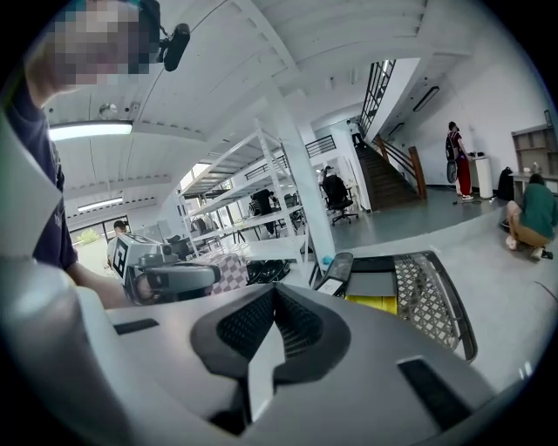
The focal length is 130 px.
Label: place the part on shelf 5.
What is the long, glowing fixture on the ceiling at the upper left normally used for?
Lighting the room.
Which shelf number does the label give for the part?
The label says the part goes on shelf 5.
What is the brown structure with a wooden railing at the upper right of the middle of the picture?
It is a staircase leading to an upper level.
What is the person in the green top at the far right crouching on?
The person in the green top is crouching on the floor.
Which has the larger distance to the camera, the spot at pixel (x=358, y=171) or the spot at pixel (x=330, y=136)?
the spot at pixel (x=330, y=136)
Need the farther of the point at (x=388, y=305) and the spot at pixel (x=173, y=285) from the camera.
the point at (x=388, y=305)
